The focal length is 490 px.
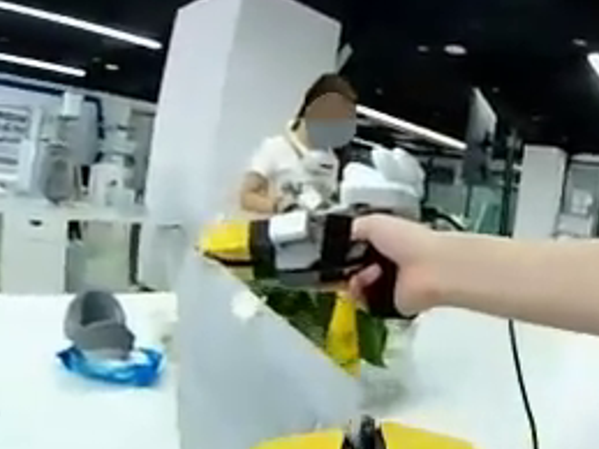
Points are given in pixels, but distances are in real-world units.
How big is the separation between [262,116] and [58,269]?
186.1 cm

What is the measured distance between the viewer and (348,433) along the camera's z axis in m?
0.105

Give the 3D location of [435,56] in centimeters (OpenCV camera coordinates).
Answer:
(128.4, -162.3, 439.9)

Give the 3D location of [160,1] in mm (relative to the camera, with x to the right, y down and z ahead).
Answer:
(-1382, -2069, 4185)

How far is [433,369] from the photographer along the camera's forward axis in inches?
39.01

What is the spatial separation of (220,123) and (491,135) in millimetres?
2034

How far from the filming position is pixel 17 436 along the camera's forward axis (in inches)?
19.56

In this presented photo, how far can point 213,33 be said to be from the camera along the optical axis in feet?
11.939

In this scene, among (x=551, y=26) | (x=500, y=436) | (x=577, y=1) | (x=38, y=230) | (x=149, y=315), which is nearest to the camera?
(x=500, y=436)

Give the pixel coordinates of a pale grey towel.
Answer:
[248, 359]

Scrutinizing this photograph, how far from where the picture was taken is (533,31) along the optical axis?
3.478 meters

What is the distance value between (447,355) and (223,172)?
2.648m

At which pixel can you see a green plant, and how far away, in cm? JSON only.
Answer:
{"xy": [341, 318], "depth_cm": 74.4}

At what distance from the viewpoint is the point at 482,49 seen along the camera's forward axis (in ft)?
13.254

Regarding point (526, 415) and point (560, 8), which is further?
point (560, 8)

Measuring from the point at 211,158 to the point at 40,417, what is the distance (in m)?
2.980

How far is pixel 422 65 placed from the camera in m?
4.678

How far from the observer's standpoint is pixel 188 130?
3725 mm

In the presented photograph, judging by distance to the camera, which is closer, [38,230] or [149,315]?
[149,315]
